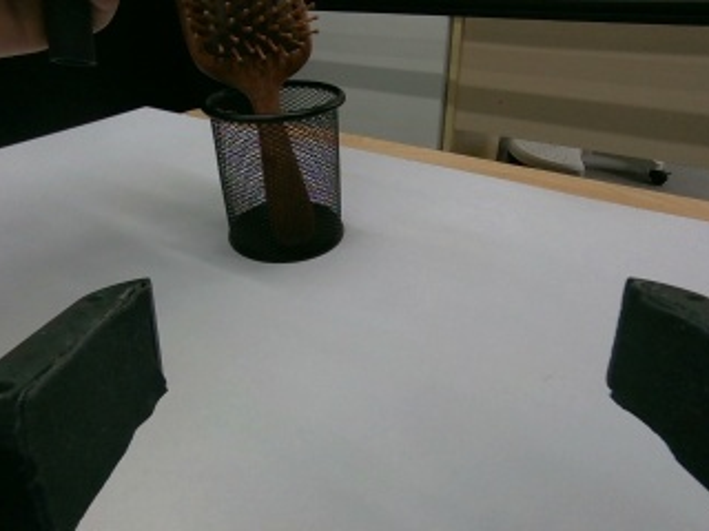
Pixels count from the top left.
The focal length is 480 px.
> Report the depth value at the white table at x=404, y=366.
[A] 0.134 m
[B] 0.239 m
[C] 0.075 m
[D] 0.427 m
[B]
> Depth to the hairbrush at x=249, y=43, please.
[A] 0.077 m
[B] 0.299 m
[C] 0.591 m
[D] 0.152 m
[B]
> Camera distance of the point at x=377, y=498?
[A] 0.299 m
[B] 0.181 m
[B]
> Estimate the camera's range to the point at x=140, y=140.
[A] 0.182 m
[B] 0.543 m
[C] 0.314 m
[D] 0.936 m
[B]
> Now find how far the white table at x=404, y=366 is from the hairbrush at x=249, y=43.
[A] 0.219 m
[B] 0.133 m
[A]
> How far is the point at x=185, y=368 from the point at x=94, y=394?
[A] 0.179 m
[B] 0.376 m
[A]
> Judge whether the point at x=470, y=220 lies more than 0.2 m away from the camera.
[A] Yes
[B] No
[A]
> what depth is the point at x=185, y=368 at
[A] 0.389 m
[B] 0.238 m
[B]
